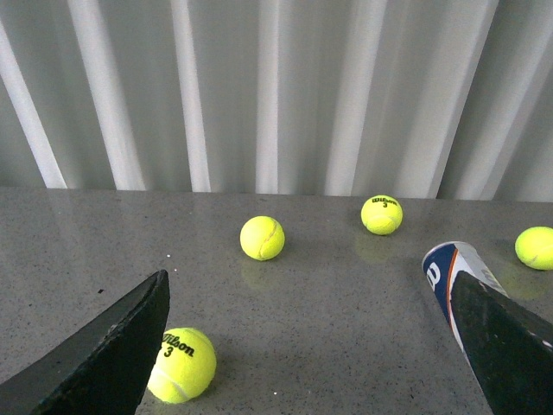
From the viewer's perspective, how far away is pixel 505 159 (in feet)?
2.220

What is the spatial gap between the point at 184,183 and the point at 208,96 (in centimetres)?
19.8

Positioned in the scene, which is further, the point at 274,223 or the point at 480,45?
the point at 480,45

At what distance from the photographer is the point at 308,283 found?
0.492 metres

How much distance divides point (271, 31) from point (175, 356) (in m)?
0.489

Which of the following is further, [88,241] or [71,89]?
[71,89]

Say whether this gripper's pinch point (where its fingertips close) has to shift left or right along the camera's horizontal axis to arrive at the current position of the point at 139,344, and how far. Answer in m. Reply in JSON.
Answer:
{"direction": "left", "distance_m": 0.041}

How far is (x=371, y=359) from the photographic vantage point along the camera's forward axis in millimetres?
387

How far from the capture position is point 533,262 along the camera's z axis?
53.0 centimetres

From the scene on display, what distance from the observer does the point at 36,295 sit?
1.455 ft

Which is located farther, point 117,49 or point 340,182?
point 340,182

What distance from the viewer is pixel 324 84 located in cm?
61.3

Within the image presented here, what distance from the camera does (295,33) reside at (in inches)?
21.75

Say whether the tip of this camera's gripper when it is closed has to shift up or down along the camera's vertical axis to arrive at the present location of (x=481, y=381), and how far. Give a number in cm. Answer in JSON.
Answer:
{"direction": "down", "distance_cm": 2.2}

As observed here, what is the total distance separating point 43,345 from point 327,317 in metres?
0.330

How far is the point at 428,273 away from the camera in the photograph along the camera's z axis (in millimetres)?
446

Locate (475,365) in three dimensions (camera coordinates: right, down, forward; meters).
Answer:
(0.052, 0.040, 0.089)

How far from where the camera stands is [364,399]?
345mm

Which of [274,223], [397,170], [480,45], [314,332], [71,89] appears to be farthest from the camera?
[397,170]

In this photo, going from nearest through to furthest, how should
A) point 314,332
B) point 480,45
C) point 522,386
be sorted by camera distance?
point 522,386
point 314,332
point 480,45

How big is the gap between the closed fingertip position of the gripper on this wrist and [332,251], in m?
0.468

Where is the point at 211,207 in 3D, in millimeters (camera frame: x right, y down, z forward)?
(-124, -10, 662)

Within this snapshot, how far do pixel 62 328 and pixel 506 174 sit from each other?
818 mm

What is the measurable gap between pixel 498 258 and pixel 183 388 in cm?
52.1

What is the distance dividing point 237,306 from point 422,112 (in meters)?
0.486

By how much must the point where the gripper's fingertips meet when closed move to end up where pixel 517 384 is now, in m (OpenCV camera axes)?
(0.045, 0.017, -0.025)

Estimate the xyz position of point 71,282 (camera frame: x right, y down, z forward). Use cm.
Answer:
(-27.9, 9.5, 46.7)
